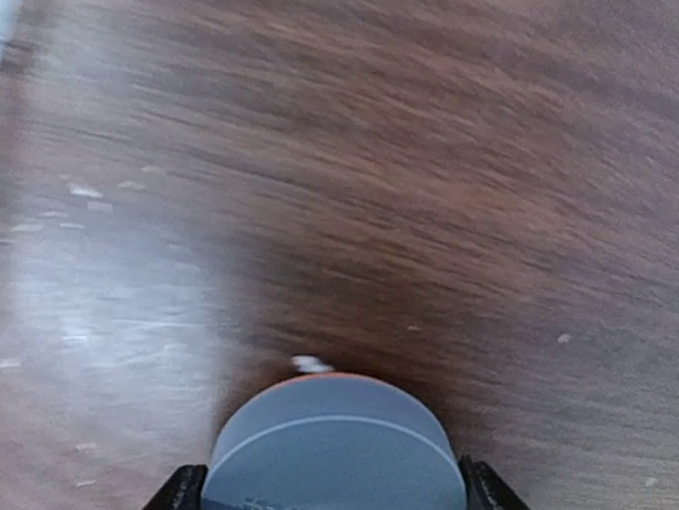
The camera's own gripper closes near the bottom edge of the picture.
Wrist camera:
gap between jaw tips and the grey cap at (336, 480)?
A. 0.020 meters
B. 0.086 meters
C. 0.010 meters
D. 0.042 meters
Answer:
A.
